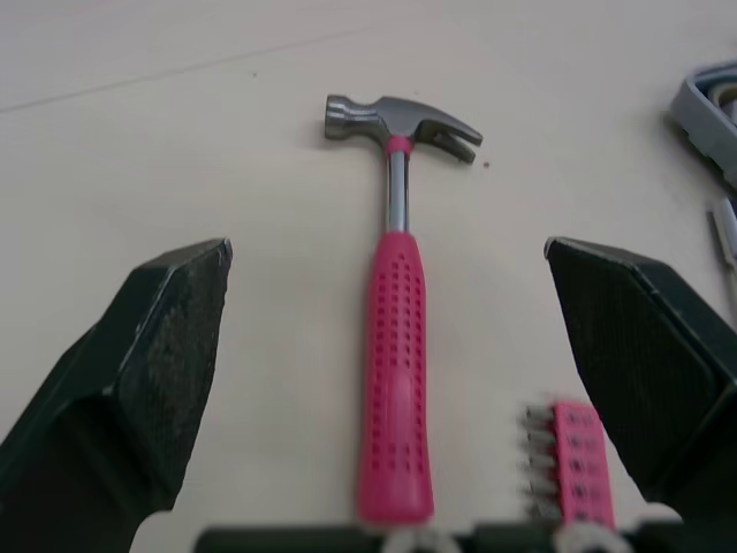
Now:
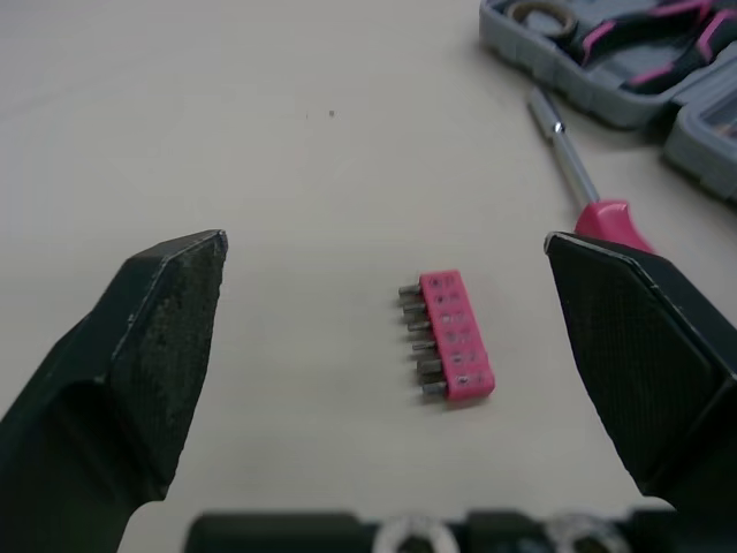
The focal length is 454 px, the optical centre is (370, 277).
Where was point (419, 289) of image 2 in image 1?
[551, 418]
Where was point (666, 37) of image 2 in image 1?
out of view
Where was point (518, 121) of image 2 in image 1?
[693, 229]
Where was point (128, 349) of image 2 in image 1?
on the gripper
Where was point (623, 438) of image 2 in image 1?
on the gripper
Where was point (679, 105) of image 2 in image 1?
out of view
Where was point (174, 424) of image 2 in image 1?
on the gripper
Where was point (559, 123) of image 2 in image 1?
out of view
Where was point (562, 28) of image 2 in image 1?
out of view
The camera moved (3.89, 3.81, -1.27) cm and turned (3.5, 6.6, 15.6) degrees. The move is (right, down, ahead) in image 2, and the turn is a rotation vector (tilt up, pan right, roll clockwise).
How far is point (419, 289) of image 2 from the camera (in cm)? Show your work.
In image 1: (551, 418)
Lens distortion: small
With the camera's turn undone = (551, 418) rotated by (-3.5, -6.6, -15.6) degrees = (530, 396)
Parallax in x = 530 − 419 = 111 px
Pixels from centre = 530 − 370 = 160 px
Depth = (focal length × move right − pixels from centre × move ahead) ÷ parallax = (454 × 3.89 − 160 × (-1.27)) ÷ 111 = (1766.06 − (-203.2)) ÷ 111 = 1969.26 ÷ 111 = 17.7 cm
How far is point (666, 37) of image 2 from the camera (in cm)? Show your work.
In image 1: out of view, so can't triangulate
Estimated depth ≈ 25.6 cm
